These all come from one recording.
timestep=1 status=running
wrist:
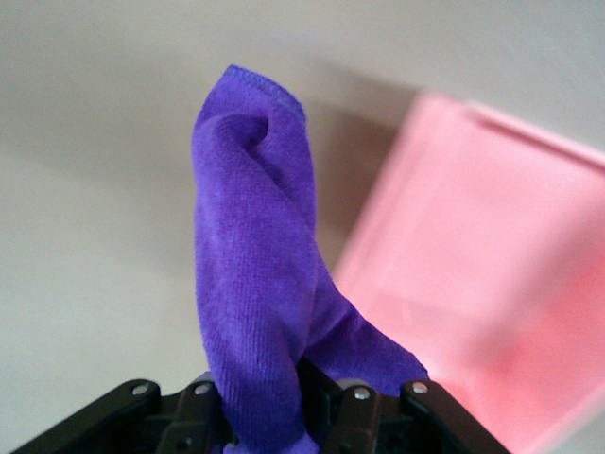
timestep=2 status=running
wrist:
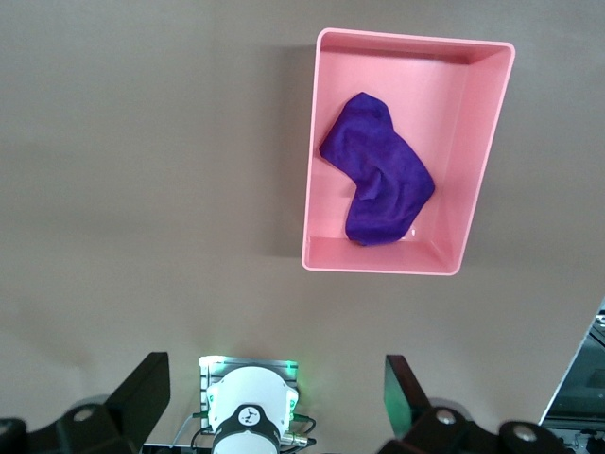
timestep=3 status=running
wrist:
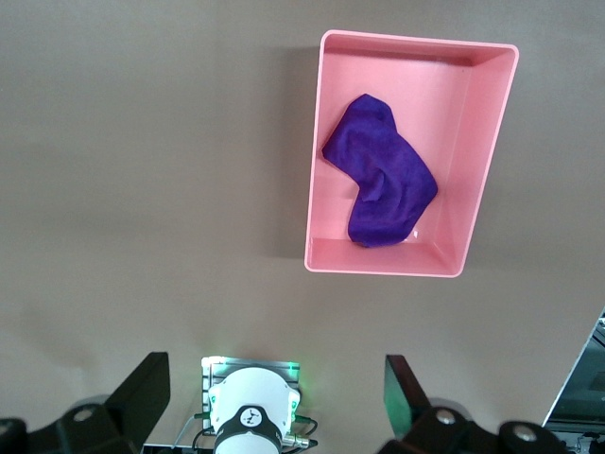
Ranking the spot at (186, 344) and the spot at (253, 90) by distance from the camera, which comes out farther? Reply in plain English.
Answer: The spot at (186, 344) is further.
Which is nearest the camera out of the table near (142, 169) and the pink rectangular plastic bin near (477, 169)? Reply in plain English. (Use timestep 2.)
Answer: The pink rectangular plastic bin is nearer the lens.
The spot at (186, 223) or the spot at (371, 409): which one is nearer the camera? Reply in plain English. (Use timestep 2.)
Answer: The spot at (186, 223) is closer.
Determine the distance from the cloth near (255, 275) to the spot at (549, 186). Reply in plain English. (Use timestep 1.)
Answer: 30.2 centimetres or so.
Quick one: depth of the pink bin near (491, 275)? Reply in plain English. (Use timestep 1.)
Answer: Its depth is about 36.2 centimetres.
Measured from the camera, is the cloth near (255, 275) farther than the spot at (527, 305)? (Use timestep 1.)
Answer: No
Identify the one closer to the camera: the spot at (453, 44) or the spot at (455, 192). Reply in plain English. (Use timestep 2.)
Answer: the spot at (453, 44)
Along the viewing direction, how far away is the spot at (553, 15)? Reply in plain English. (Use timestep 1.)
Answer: Its depth is about 24.9 centimetres.
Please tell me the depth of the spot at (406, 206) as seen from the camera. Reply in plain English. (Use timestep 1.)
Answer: Approximately 32.6 centimetres.
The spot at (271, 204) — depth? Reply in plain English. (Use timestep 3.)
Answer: Roughly 60.6 centimetres from the viewpoint.
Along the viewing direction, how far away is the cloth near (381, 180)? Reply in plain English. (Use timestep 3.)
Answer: It's roughly 55.7 centimetres from the lens.
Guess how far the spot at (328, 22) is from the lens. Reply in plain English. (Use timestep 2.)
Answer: Approximately 50.3 centimetres.
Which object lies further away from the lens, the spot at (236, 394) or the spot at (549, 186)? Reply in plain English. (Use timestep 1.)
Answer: The spot at (549, 186) lies farther out.
